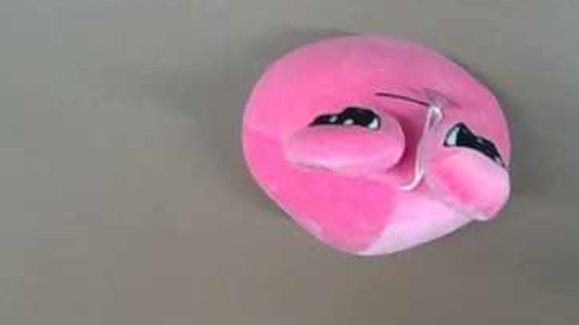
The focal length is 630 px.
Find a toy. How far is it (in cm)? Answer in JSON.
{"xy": [375, 142], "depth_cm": 31.6}
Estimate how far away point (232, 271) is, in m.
0.556
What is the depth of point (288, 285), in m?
0.557
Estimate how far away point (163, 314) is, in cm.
57.8
